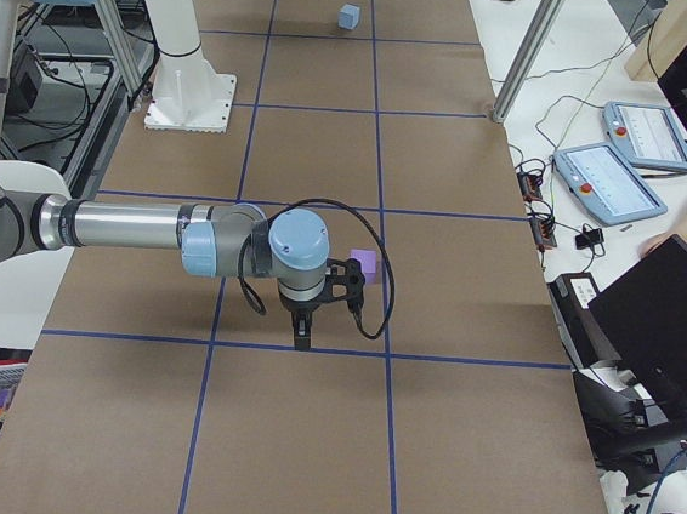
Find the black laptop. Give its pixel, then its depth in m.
(642, 314), 0.873 m
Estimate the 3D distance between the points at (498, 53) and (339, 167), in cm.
98.8
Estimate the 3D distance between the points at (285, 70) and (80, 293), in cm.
98.9
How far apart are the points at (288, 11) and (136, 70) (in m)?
0.72
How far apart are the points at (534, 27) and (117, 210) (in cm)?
112.7
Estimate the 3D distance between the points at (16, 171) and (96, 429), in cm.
90.8
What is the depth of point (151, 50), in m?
1.33
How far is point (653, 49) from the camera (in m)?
1.62
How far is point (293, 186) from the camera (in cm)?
128.0
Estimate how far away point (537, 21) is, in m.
1.16
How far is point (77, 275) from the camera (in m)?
1.12
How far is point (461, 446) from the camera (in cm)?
89.8
